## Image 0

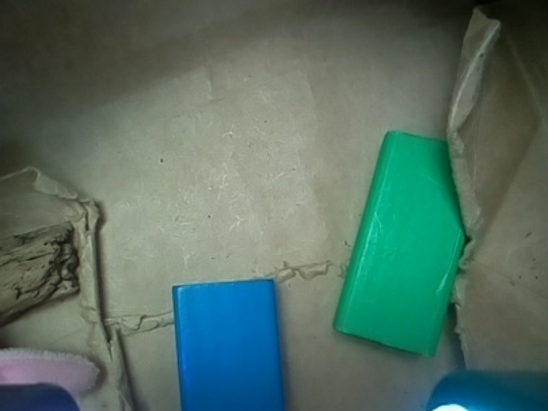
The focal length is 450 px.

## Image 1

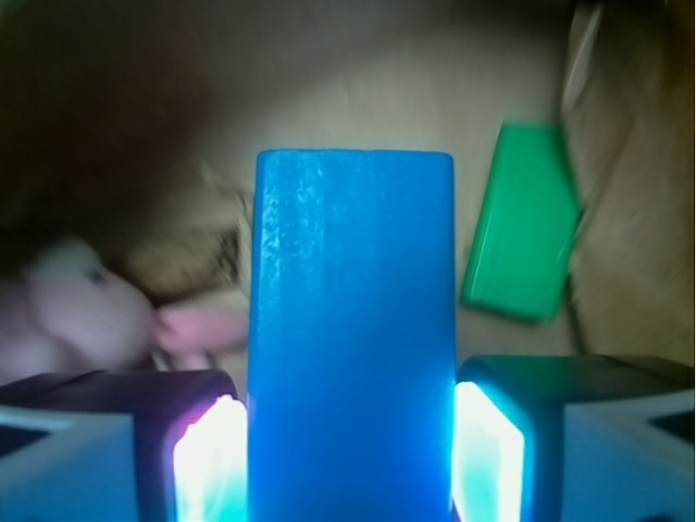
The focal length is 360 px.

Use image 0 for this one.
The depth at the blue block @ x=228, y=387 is 0.121 metres.
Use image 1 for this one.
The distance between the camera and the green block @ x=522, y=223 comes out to 0.111 metres.
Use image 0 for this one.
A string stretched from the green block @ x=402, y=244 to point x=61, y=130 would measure 0.112 metres.
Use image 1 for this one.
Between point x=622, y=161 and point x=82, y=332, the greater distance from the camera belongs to point x=622, y=161.
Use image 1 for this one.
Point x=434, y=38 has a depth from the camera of 0.132 metres.
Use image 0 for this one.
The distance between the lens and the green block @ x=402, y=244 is 0.129 metres.
